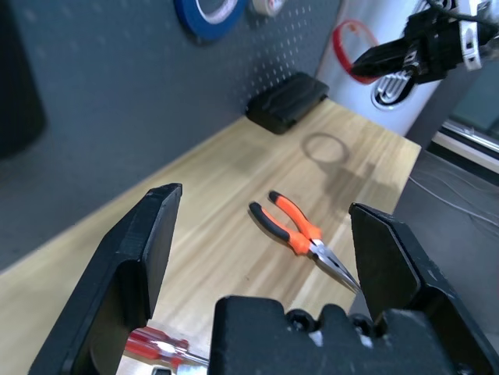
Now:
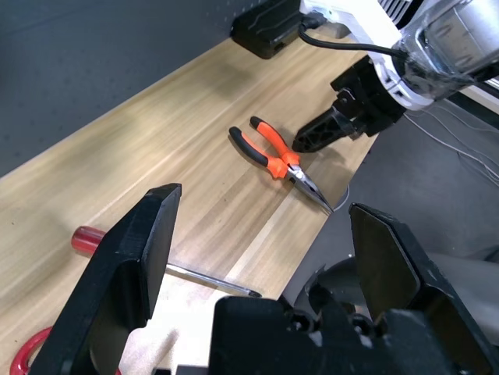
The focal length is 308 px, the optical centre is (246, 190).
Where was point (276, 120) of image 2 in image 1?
[293, 194]
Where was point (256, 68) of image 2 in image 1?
[271, 143]
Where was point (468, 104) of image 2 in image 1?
[471, 166]
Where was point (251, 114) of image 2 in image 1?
[269, 188]
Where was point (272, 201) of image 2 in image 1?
[296, 280]
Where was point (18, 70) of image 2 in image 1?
[54, 157]
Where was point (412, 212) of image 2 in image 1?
hidden
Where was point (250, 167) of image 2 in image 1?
[271, 243]
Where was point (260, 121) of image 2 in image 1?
[279, 195]
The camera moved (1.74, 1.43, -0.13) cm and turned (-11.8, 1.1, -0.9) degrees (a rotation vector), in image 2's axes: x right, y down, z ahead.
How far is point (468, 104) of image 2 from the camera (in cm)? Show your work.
Same point in image 1: (471, 166)
Lens distortion: small
Without the rotation = (471, 166) rotated by (11.8, -1.1, 0.9) degrees = (471, 105)
Disparity in x = 471 − 468 = 3 px, too small to triangulate
Estimated depth ≈ 167.8 cm
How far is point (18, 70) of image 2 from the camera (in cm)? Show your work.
Same point in image 1: (54, 157)
Lens distortion: small
Without the rotation = (54, 157) rotated by (11.8, -1.1, 0.9) degrees = (38, 86)
Disparity in x = 38 − 18 = 20 px
Pixels from centre = 38 − 246 = -208 px
Depth = (focal length × move right − pixels from centre × move ahead) ÷ disparity = (308 × 1.74 − (-208) × (-0.13)) ÷ 20 = (535.92 − 27.04) ÷ 20 = 508.88 ÷ 20 = 25.4 cm
